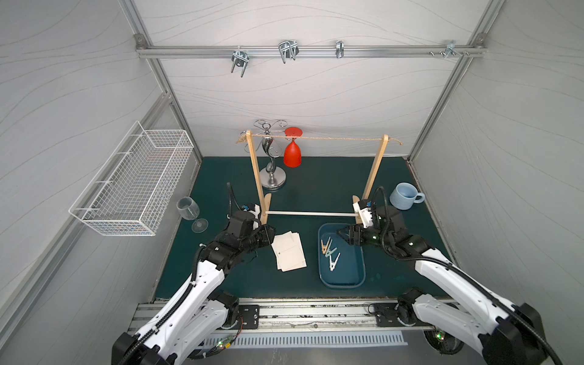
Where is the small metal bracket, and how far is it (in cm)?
(339, 51), 80.0 cm
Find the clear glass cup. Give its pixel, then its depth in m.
(189, 210), 0.882 m
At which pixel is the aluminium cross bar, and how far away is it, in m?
(286, 49), 0.785 m
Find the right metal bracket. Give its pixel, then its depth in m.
(450, 50), 0.793 m
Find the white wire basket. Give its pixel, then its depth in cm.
(144, 172), 75.1 cm
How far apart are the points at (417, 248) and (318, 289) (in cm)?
39.7
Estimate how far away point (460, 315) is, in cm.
54.1
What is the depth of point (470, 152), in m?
0.86
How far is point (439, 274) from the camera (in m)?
0.51
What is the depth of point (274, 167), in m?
1.08
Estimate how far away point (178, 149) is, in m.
0.72
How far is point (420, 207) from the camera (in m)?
1.03
